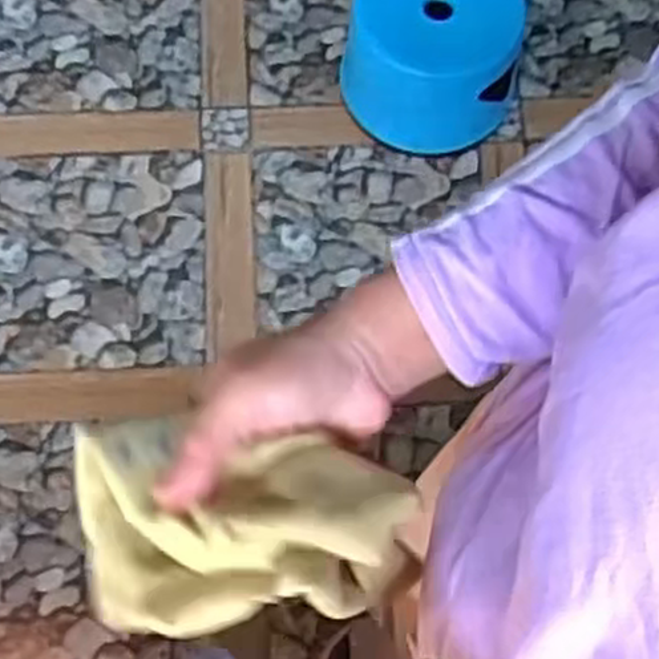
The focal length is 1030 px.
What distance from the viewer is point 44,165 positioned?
1.52 metres

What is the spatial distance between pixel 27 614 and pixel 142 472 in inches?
38.96

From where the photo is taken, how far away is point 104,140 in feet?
5.04

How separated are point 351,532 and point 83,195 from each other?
122.4cm

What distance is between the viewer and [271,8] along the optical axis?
1.67m

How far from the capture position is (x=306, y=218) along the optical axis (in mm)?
1509

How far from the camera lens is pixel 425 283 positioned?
420 mm

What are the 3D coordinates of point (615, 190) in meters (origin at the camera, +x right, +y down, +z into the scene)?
(0.114, -0.055, 0.415)

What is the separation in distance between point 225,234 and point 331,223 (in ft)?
0.50

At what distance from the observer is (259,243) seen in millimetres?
1491

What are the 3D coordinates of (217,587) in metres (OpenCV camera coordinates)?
(-0.042, 0.096, 0.377)

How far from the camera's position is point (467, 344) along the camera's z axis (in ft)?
1.41

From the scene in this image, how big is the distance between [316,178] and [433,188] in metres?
0.17

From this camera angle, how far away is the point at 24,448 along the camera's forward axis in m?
1.36

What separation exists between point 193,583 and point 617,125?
0.819 feet

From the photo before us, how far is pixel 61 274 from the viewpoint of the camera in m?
1.46

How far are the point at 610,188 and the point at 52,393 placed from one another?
3.577ft

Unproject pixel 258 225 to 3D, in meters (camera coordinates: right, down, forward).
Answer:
(-0.102, -0.148, 1.507)
